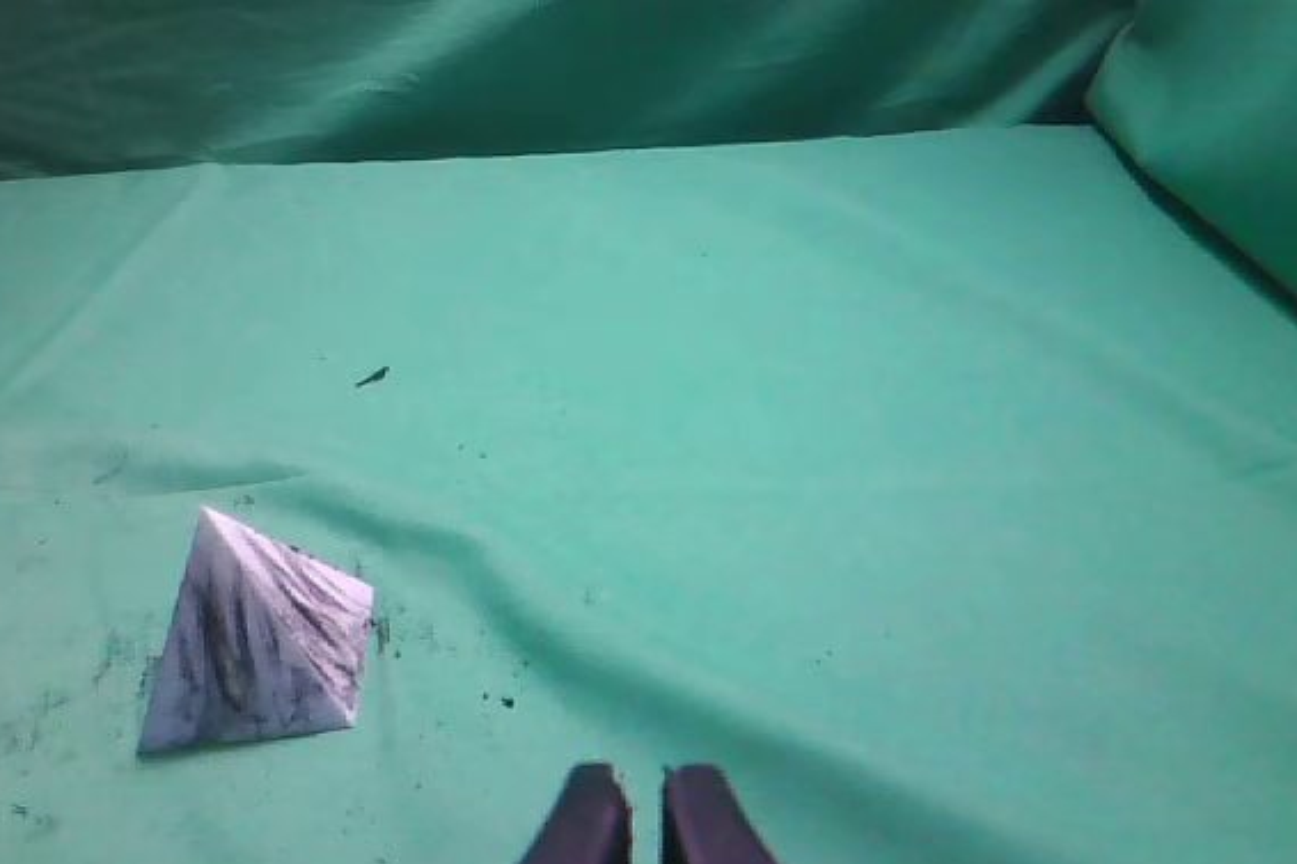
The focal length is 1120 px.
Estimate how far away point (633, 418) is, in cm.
44.2
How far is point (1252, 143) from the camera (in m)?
0.505
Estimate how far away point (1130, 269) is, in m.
0.513
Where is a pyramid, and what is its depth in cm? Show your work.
Pixel: (269, 624)
Opposite edges: (171, 630), (359, 680)
Apparent span = √((359 − 171)² + (680 − 630)²) = 195 px
Physical span ≈ 5.3 cm
Distance = focal length × physical span ÷ apparent span = 1120 × 5.3 ÷ 195 = 30.4 cm
